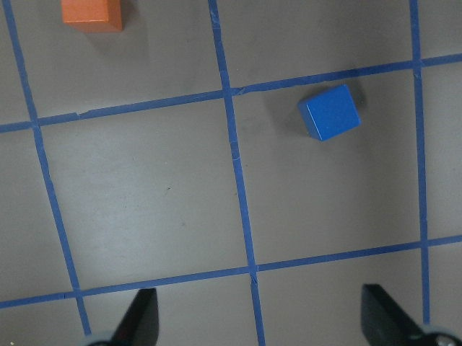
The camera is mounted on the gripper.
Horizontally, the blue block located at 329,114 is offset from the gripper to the right.
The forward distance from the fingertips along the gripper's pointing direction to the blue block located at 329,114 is 228 mm.
